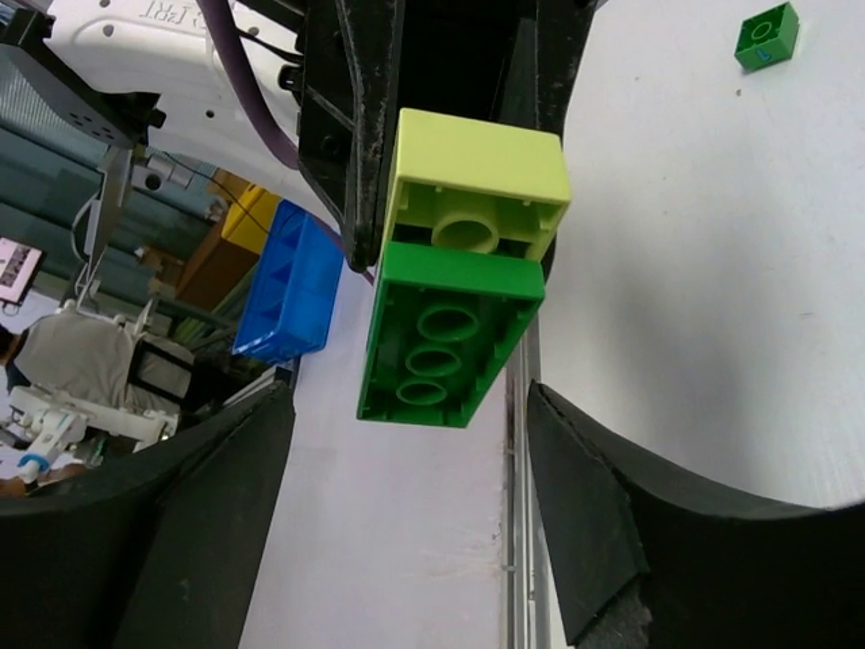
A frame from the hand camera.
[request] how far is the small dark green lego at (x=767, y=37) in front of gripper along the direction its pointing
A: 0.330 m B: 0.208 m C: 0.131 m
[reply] A
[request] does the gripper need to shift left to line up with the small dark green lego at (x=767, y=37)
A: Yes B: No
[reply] B
